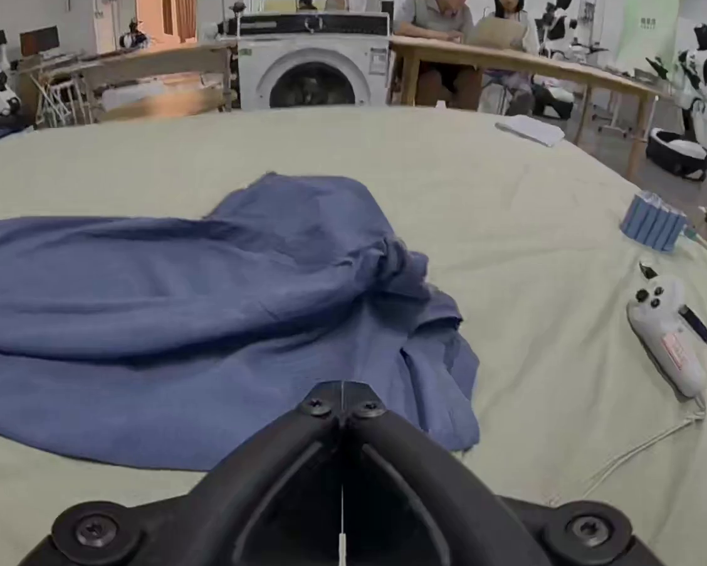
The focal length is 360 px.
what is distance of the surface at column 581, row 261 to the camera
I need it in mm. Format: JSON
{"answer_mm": 362}
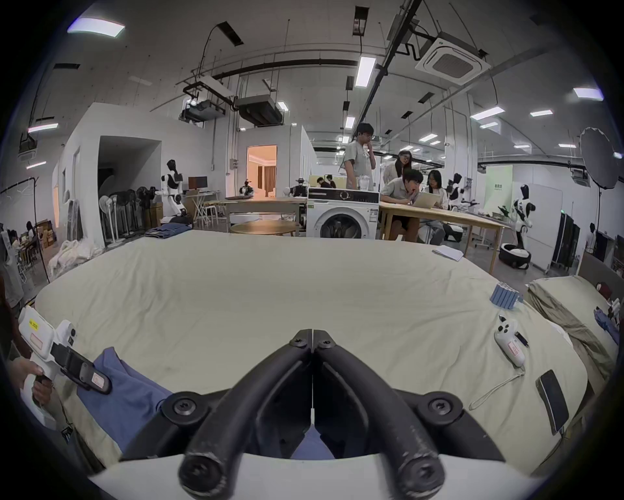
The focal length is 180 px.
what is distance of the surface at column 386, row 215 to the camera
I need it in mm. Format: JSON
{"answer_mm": 1469}
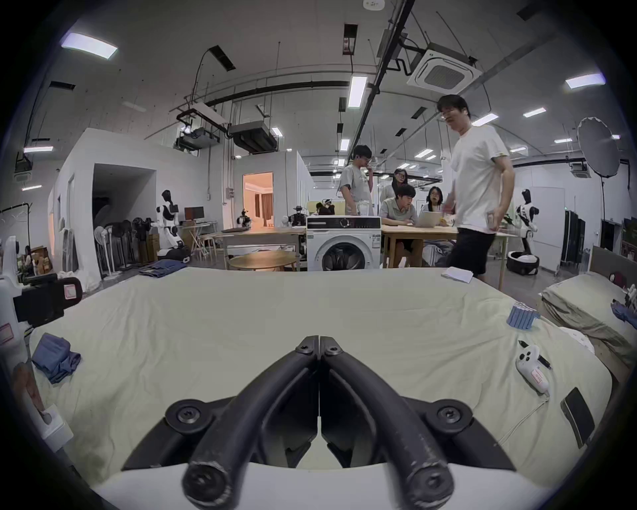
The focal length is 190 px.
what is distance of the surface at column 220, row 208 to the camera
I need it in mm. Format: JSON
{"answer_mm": 5497}
